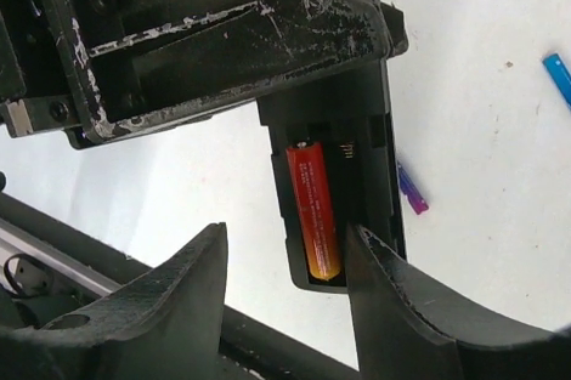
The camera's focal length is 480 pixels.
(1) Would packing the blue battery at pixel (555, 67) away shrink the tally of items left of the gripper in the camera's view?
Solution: no
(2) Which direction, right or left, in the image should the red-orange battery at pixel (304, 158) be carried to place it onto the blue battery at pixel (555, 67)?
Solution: right
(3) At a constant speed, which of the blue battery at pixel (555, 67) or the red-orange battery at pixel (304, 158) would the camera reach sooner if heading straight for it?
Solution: the red-orange battery
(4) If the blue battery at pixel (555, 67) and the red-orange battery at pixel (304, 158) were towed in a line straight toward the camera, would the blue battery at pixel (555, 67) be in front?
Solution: no
